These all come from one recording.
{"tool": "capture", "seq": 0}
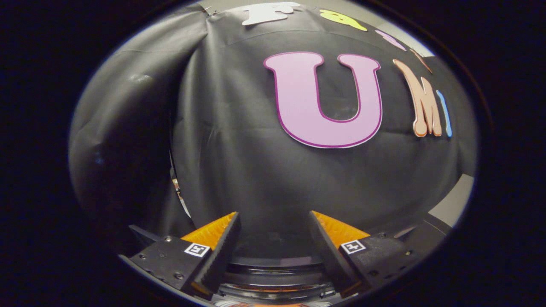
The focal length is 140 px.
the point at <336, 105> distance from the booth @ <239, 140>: 25.6 centimetres.
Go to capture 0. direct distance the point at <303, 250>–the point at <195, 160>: 46.4 centimetres.
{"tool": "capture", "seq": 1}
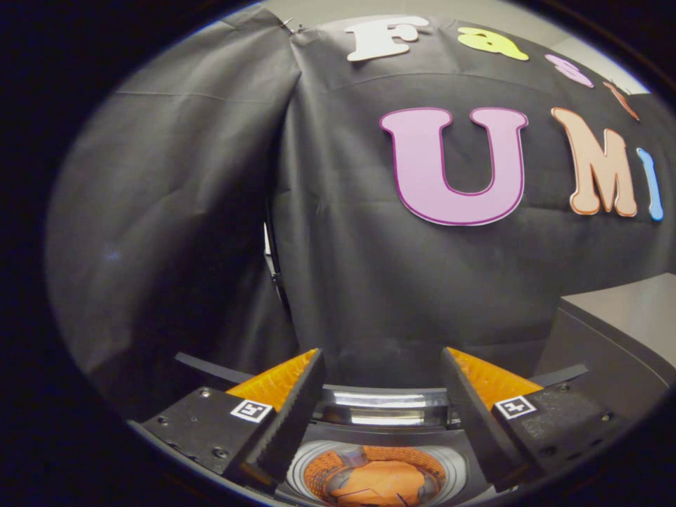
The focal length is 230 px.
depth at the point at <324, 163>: 48.4 centimetres.
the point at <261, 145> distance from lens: 36.5 centimetres.
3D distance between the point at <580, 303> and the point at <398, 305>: 38.3 centimetres.
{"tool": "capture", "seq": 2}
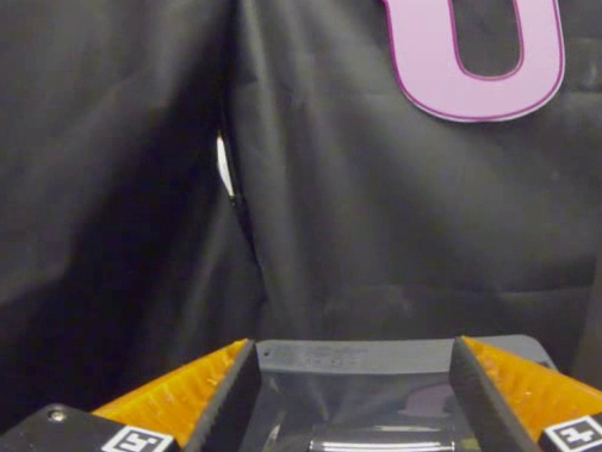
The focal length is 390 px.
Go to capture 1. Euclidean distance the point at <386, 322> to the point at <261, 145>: 50.5 centimetres.
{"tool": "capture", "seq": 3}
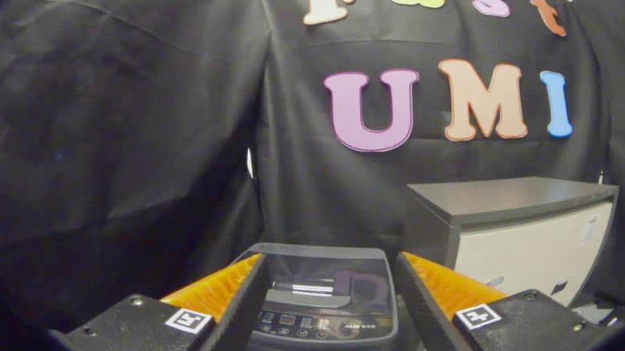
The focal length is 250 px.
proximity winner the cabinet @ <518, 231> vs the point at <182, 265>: The cabinet @ <518, 231>.
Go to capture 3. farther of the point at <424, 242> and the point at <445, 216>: The point at <424, 242>.
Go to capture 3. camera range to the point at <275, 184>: 79.8 centimetres.
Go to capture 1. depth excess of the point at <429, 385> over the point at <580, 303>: 36.2 centimetres.
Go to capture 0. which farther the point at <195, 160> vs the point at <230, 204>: The point at <230, 204>.
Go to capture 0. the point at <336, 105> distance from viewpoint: 28.5 centimetres.
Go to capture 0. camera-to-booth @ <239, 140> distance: 33.2 centimetres.
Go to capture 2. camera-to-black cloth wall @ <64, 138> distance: 29.7 centimetres.
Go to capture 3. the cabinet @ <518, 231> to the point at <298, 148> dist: 72.0 centimetres.
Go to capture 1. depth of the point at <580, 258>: 29.3 centimetres.
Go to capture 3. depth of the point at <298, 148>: 86.0 centimetres.
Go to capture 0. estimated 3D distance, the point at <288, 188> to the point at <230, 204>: 16.2 centimetres.
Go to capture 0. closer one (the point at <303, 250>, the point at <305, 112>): The point at <305, 112>.
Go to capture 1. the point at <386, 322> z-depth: 50.5 centimetres.
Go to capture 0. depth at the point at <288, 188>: 34.4 centimetres.
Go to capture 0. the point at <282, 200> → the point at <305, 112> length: 25.6 centimetres.
